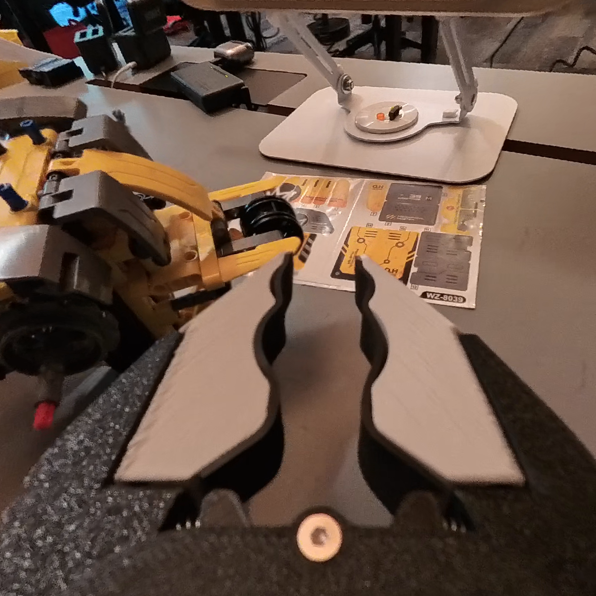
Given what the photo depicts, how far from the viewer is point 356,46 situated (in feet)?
7.923

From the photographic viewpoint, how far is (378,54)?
2303mm

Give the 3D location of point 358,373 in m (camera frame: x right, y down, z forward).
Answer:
(0.035, 0.041, 0.205)

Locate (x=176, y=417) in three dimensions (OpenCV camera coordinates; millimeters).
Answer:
(-22, 23, 76)

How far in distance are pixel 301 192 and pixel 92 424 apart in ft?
0.927

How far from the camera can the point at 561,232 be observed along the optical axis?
0.790 ft

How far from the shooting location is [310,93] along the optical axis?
466mm

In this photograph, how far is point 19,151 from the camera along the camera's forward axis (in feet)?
0.544

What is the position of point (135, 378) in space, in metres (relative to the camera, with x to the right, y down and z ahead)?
(-0.034, 0.017, 0.085)

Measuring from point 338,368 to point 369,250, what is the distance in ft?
0.313

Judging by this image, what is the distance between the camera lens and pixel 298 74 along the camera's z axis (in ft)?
1.698

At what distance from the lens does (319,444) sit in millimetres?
184

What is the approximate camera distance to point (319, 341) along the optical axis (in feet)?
0.734

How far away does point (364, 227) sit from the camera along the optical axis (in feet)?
0.928

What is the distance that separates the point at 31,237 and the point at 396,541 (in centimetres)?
13.0
